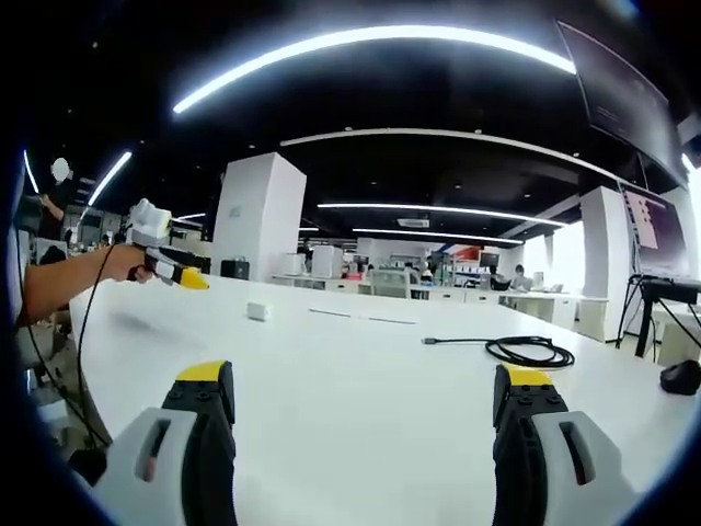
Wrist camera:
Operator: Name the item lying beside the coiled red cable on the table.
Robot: The coiled cable is black, not red.
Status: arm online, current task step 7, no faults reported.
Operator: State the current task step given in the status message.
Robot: The current task step is 7.
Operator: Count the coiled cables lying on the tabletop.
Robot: One
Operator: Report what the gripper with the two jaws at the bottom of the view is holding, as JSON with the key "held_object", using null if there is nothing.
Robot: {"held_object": null}
Operator: How far from the camera would you say the spot at pixel (207, 269) is?
Robot: 3.2 m.
